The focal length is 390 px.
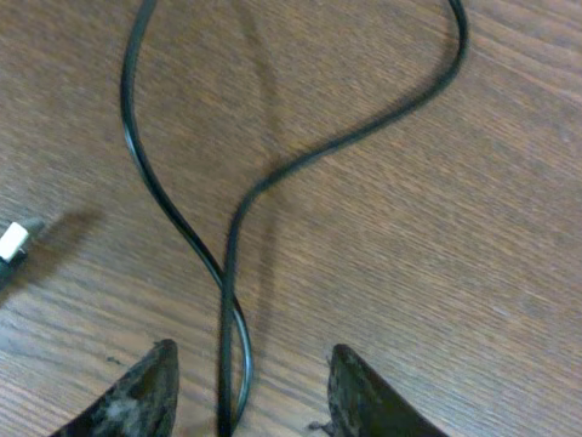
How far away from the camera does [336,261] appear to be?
141mm

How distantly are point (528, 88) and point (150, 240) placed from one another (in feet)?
0.493

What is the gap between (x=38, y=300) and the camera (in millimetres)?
128

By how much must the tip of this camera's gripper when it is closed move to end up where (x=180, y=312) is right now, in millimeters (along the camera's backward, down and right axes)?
(-39, -2, -30)

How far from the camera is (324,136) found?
0.144 metres

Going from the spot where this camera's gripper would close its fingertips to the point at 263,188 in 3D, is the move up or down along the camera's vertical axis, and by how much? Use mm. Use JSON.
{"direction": "up", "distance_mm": 45}

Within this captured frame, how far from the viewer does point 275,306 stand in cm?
13.8

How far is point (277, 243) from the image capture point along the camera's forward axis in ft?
0.456

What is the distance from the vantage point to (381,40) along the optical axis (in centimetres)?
14.9

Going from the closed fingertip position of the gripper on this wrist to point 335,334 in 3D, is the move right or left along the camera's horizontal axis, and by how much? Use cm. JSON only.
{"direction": "right", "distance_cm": 2.4}

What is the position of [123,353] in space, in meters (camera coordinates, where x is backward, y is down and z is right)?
(-0.130, 0.047, -0.058)

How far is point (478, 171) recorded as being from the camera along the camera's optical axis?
0.491 feet

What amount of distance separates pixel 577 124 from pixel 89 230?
7.21 inches

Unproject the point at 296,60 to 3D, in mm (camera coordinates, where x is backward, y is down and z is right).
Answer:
(-144, -58, 2)

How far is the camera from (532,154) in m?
0.152

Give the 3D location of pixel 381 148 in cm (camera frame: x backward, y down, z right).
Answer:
(-14.6, -2.5, 3.2)

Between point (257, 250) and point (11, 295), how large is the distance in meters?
0.087

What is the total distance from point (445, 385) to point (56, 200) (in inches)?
5.96

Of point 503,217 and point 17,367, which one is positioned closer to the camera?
point 17,367

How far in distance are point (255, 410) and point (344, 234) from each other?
68mm

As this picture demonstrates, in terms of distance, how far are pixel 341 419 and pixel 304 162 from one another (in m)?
0.087

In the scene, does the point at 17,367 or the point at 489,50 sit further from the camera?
the point at 489,50

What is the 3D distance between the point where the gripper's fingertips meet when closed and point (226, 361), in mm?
45

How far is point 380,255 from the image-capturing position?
14.3 centimetres

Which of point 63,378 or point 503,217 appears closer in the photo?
point 63,378
